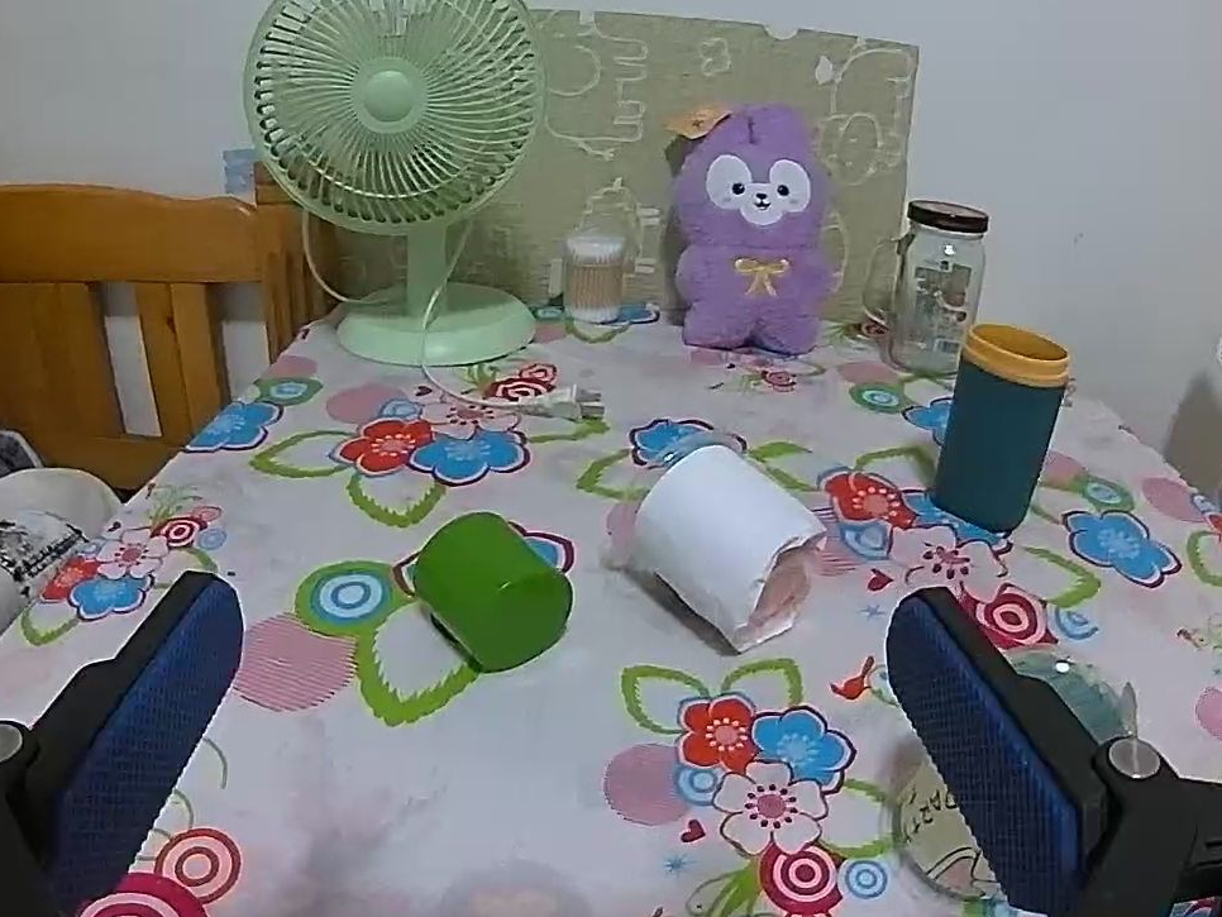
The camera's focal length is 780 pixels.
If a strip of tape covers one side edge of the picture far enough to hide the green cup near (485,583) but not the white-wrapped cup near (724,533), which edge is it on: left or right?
left

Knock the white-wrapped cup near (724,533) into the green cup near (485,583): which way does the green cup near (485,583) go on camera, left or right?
left

